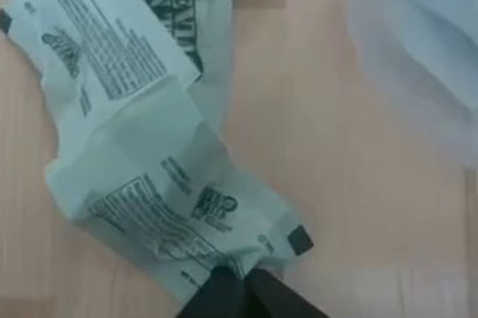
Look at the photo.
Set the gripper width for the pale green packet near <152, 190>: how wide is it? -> 3.7 centimetres
